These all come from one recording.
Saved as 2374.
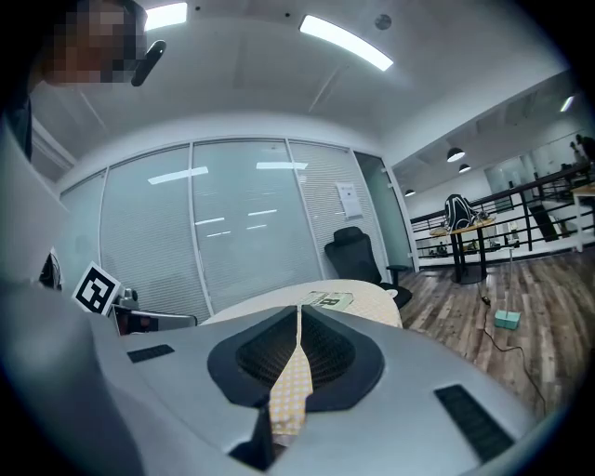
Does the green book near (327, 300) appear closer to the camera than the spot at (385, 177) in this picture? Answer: Yes.
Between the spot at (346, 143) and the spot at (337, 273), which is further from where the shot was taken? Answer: The spot at (346, 143).
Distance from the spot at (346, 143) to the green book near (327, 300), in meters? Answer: About 2.32 m.
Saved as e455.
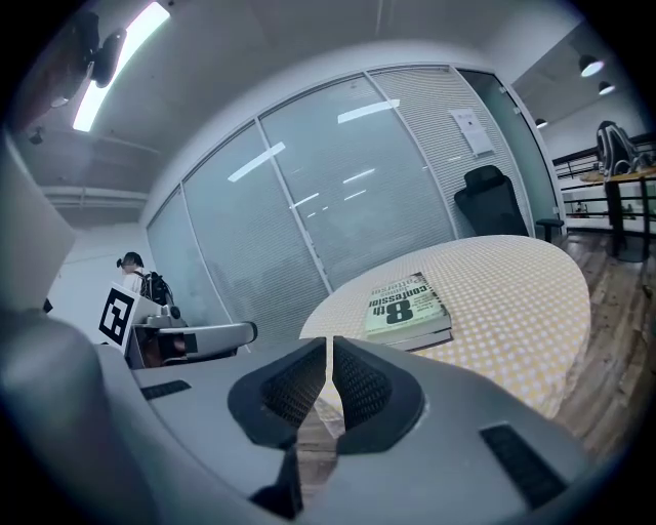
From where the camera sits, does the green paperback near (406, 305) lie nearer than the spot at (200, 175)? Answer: Yes.
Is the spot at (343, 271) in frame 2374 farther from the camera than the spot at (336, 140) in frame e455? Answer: Yes.
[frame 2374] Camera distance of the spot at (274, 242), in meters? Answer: About 1.29 m.
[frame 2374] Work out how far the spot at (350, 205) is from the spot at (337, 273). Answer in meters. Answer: About 0.87 m.
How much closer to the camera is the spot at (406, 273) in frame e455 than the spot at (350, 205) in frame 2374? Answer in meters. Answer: 1.04 m.
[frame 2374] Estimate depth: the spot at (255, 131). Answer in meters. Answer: About 1.40 m.
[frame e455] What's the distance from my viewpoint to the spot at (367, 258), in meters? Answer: About 1.13 m.
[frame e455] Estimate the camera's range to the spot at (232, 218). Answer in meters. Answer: About 1.22 m.
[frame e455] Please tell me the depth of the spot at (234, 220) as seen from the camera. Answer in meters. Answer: About 1.22 m.
